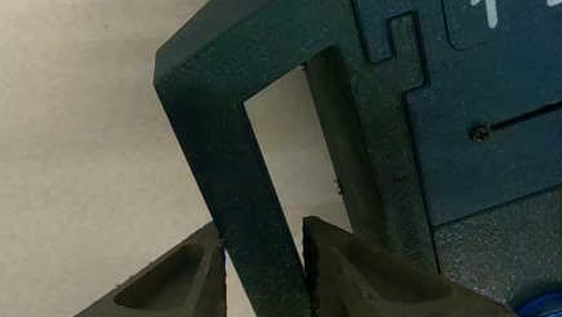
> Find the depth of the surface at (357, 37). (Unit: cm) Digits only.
11.2
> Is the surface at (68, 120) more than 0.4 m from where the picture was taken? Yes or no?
No
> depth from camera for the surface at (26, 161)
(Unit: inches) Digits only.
8.2
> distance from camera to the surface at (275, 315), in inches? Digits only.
5.7
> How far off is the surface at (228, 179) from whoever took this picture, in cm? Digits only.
12.4
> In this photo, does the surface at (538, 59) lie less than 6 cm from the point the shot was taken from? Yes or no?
No
